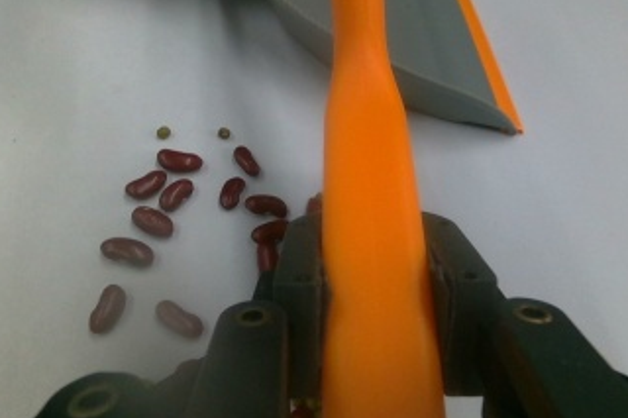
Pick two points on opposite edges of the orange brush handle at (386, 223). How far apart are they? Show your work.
Actual size ≈ 2.1 cm
Edge pixels: (322, 223), (422, 223)
Apparent size = 422 − 322 = 100 px
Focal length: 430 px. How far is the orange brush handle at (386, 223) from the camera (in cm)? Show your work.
Depth = focal length × actual size ÷ apparent size = 430 × 2.1 ÷ 100 = 9.0 cm
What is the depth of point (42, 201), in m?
0.146
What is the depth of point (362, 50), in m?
0.097
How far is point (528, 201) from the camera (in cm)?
20.1
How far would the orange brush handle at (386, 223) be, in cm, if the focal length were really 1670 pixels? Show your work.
Depth = focal length × actual size ÷ apparent size = 1670 × 2.1 ÷ 100 = 35.1 cm
